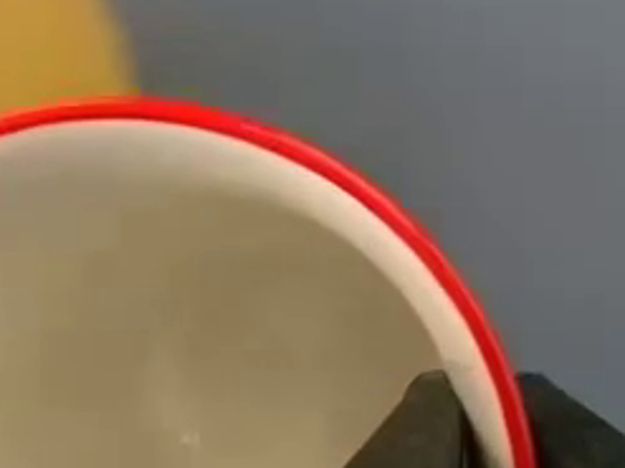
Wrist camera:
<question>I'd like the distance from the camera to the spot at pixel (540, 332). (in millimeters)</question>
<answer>186mm.</answer>
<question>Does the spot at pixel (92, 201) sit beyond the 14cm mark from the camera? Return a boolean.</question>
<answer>False</answer>
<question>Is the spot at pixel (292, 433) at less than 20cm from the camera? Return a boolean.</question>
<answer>True</answer>
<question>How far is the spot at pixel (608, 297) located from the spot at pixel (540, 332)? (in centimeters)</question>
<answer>Roughly 2cm in a straight line.</answer>
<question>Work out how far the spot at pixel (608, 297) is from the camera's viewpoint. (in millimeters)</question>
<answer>About 184mm.</answer>
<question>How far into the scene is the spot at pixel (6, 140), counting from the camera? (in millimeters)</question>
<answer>It's roughly 91mm from the lens.</answer>
